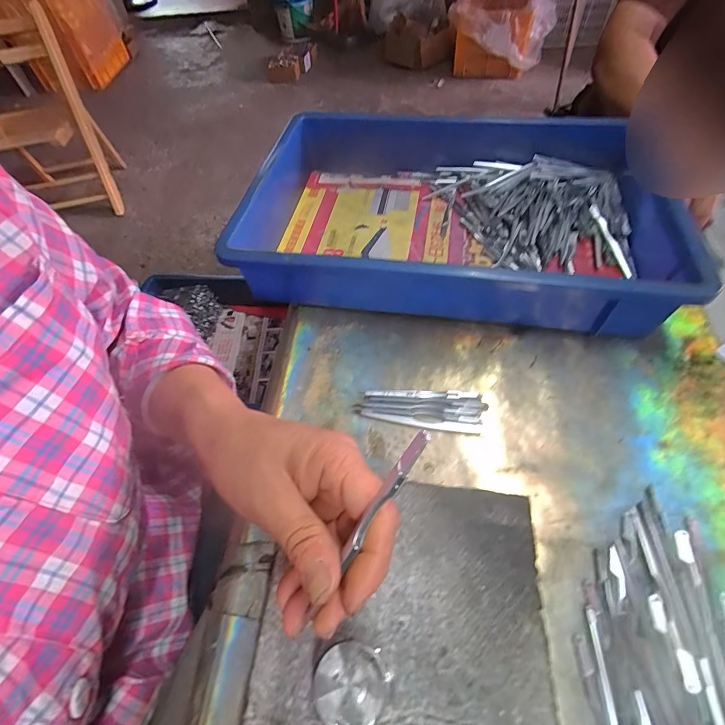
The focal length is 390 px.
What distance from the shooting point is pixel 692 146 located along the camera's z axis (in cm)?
69.7

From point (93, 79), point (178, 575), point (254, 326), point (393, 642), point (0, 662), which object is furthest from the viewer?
point (93, 79)

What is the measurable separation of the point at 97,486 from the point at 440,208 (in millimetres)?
455

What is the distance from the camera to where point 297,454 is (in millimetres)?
198

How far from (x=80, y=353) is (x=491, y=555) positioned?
0.25 m

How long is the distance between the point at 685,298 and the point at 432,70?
74.36 inches

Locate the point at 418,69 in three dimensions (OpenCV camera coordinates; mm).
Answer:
(251, -1311, 1738)

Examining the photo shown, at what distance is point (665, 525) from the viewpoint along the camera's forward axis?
10.70 inches

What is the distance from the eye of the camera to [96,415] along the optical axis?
0.686 ft

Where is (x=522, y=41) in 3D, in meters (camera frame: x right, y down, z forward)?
(0.644, -1.288, 1.557)

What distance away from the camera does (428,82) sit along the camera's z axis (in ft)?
5.81

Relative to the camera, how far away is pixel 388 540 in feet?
0.59

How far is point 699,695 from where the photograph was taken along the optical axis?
0.22 m

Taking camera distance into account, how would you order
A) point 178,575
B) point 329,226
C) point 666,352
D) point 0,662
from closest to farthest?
point 0,662 → point 178,575 → point 666,352 → point 329,226

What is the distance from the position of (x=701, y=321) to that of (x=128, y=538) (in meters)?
0.51

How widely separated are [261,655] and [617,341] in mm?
381

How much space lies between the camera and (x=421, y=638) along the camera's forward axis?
209mm

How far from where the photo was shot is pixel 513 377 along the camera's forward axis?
0.36 m

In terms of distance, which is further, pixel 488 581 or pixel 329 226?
pixel 329 226

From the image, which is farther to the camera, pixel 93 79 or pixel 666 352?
pixel 93 79

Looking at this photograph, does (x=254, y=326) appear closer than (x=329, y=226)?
No

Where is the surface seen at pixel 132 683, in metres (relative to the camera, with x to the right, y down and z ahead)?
(-0.156, 0.218, 0.268)

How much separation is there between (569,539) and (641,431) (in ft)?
0.38
